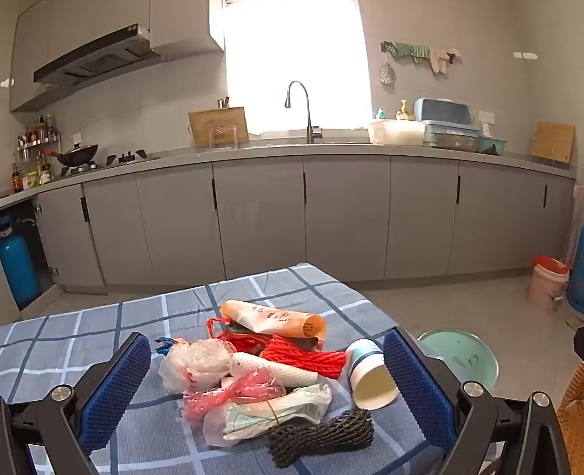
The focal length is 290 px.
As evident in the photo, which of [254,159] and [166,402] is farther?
[254,159]

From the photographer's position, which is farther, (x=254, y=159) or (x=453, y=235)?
(x=453, y=235)

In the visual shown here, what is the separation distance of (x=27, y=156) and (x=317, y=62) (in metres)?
2.334

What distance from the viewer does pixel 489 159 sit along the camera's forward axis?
1.261m

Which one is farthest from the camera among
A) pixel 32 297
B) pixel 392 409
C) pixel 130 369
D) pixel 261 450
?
pixel 32 297

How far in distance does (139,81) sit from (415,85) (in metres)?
1.932

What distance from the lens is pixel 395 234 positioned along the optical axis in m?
1.415

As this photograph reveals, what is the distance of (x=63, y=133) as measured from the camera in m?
1.697

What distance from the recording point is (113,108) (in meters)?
1.672

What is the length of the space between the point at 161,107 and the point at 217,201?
0.968 metres

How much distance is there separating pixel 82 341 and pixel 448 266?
66.48 inches

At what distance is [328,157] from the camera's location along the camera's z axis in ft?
4.242

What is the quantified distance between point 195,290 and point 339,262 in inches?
38.22

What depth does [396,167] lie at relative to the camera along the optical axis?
4.278 ft

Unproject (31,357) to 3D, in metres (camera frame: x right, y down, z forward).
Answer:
(-0.495, 0.228, 0.342)

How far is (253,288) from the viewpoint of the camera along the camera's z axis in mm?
629

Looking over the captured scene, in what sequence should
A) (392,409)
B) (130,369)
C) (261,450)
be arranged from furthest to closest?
(392,409)
(261,450)
(130,369)

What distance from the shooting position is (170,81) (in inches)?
64.59

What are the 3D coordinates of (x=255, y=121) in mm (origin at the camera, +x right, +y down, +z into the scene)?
(-227, -758, 1750)

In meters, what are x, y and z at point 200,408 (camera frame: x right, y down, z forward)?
(-0.097, 0.188, 0.264)

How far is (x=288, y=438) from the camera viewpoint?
0.244 meters

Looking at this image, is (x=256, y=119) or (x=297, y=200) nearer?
(x=297, y=200)

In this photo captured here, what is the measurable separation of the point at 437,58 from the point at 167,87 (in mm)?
1895
